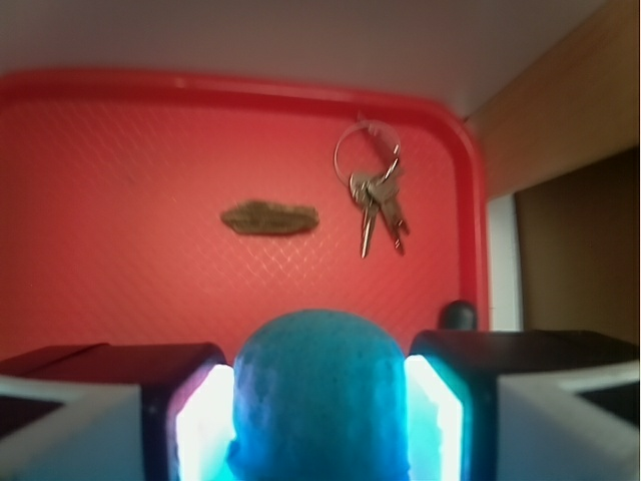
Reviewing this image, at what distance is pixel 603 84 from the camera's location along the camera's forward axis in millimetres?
159

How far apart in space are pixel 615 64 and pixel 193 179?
0.870 ft

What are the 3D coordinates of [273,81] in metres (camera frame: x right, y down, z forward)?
(-0.023, -0.124, 0.248)

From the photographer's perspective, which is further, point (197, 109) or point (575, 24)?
point (197, 109)

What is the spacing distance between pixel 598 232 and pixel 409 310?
13.8 centimetres

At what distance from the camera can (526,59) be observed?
0.214 m

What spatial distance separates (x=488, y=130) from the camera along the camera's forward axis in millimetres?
255

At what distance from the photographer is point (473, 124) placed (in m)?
0.272

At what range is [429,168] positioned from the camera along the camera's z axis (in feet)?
0.887

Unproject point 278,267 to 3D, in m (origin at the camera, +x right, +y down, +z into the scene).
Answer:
(-0.019, 0.016, 0.242)

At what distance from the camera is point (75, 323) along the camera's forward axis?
216mm

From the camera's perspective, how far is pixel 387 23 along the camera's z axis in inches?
7.75

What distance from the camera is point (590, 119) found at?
0.171m

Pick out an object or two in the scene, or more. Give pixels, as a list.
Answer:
- blue ball (317,396)

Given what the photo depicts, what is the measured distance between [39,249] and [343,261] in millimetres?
216

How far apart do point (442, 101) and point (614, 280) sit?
18.0cm

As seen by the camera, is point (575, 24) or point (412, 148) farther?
point (412, 148)
